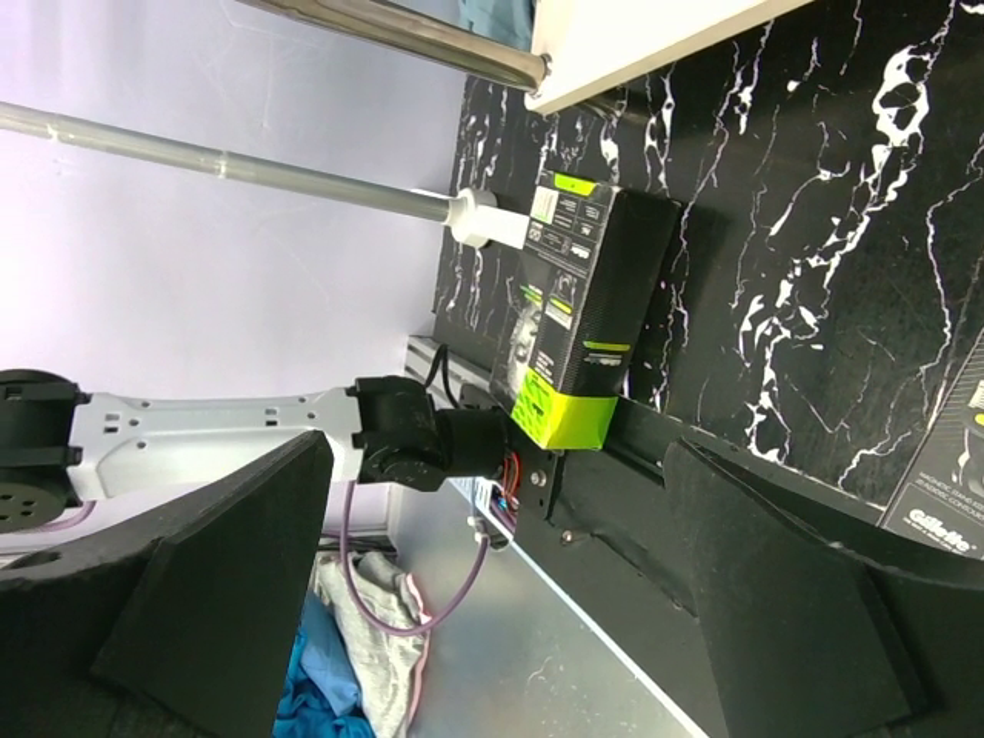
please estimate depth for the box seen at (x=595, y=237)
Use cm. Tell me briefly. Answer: Estimated at 37.6 centimetres.
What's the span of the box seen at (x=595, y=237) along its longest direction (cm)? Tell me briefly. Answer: close to 17.9 centimetres
